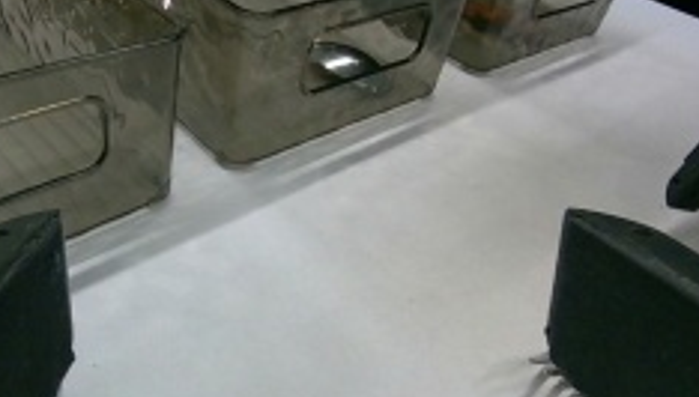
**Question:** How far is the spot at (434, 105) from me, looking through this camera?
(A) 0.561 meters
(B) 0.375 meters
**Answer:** B

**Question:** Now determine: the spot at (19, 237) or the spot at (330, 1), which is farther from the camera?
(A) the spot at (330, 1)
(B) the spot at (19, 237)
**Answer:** A

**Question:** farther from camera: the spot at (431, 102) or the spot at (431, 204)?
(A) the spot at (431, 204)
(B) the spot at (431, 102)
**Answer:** B

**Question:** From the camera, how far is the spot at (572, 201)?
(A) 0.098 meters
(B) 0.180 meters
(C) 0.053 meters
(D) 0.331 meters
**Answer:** D

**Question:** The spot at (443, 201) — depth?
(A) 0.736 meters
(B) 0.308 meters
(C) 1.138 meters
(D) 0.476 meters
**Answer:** B

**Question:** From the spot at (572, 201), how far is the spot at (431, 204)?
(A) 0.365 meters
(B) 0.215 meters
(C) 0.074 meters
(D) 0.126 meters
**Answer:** C

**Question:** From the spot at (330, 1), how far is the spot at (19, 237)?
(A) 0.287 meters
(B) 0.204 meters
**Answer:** B

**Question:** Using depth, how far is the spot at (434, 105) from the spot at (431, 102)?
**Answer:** 0.004 meters

